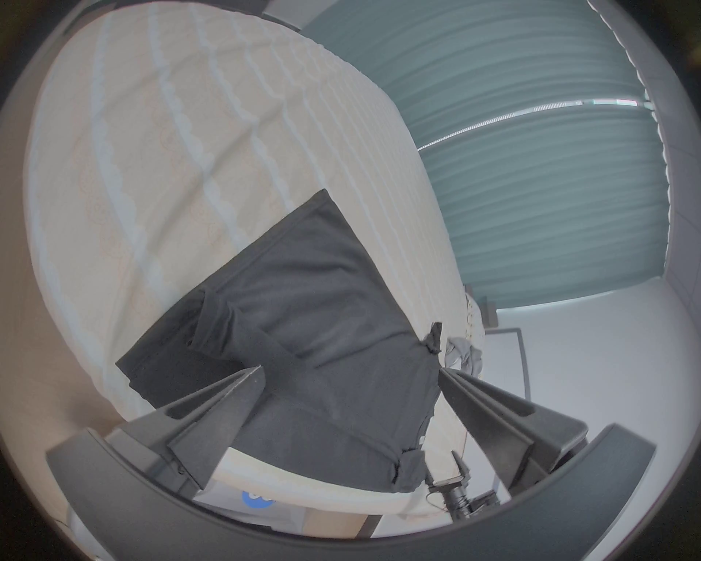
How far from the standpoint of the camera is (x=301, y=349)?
183 mm

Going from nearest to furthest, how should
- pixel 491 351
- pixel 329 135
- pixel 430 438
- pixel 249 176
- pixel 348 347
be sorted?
pixel 249 176 < pixel 348 347 < pixel 329 135 < pixel 430 438 < pixel 491 351

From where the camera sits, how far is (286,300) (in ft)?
0.593

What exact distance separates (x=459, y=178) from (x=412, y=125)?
52.8 cm

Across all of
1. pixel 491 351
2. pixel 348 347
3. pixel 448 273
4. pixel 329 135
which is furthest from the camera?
pixel 491 351

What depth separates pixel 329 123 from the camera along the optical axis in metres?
0.289

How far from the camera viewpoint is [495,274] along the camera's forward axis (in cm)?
148.2

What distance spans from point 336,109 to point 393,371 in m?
0.535

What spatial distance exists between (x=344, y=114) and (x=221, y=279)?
17.00 inches

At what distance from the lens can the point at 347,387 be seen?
0.723 ft

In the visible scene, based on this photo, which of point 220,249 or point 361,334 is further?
point 361,334

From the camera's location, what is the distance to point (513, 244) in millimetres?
1251

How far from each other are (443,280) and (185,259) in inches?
33.47

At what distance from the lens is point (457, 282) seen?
1128 mm

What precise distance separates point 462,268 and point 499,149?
41.50 inches

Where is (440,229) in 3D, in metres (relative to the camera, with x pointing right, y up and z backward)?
(0.500, 0.278, -0.960)

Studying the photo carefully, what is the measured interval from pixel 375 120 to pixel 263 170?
1.764ft

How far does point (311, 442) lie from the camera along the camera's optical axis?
16.6 cm

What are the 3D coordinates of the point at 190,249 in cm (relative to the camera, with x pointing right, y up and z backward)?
(-12.3, 2.4, -12.0)

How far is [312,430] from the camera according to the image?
0.170 metres

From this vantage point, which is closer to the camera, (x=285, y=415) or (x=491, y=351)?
(x=285, y=415)

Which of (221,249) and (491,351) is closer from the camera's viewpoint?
(221,249)

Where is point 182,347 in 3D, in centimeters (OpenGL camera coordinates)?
(-11.9, -4.8, -10.4)
